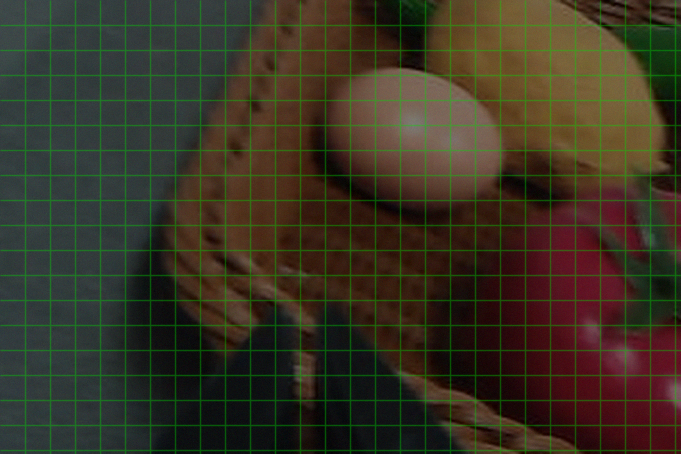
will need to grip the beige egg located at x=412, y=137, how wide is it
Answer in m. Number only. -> 0.058
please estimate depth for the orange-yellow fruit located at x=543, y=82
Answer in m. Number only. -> 0.345
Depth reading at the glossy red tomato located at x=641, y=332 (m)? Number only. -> 0.234
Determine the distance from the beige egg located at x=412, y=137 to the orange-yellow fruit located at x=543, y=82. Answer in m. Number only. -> 0.061
